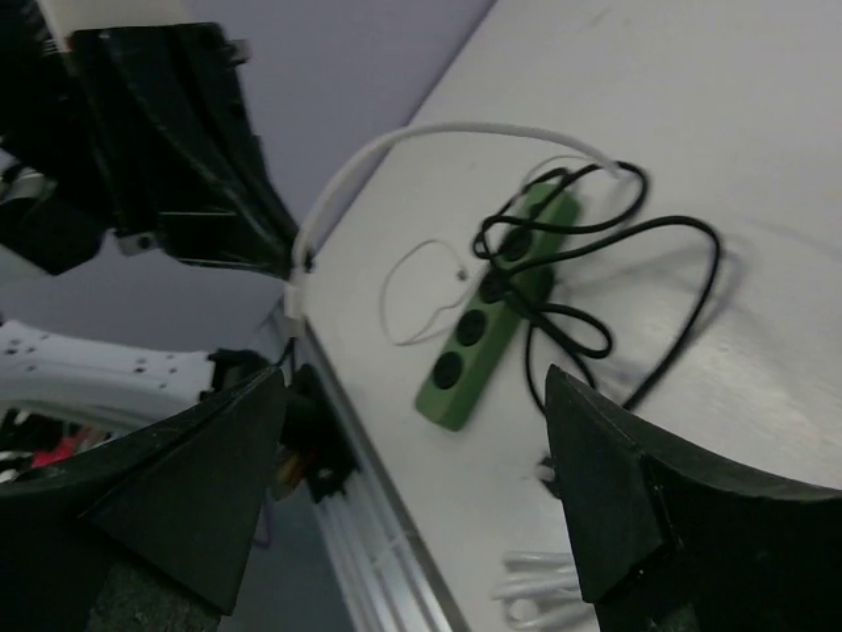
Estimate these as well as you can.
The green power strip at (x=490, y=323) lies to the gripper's right.
